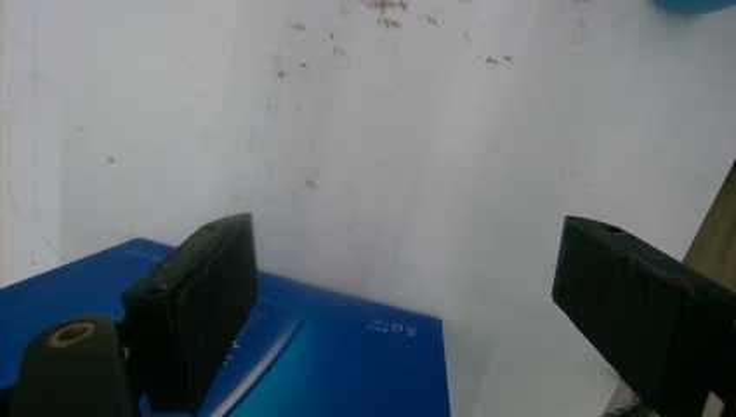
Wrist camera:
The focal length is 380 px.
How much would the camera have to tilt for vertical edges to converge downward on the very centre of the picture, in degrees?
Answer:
Roughly 15°.
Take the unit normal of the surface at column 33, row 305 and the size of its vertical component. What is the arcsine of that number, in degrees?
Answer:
Roughly 0°.
